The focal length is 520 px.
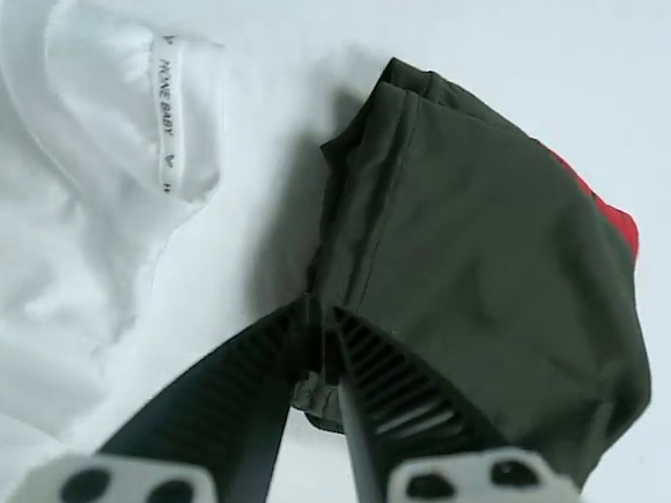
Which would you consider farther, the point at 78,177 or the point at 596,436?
the point at 596,436

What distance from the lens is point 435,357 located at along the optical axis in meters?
0.221

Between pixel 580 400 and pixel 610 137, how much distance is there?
0.167 meters

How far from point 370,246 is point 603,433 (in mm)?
150

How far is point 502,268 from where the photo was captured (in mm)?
228

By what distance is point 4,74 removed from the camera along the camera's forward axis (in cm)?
20.6

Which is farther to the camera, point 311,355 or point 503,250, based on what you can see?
point 503,250

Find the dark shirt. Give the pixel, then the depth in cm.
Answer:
(486, 254), 22.6 cm

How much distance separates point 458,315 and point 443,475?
0.153 metres

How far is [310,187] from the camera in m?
0.248

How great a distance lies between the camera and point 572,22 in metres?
0.310

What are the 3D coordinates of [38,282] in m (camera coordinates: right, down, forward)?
(-0.115, 0.012, 0.207)

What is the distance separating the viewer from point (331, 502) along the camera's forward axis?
0.244 metres

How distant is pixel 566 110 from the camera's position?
30.5 cm

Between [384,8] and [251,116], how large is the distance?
0.093 meters

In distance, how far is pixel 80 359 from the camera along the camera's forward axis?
210mm

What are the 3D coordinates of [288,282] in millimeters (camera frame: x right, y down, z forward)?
(-22, 14, 242)

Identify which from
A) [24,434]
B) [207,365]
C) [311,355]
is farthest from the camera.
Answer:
[24,434]
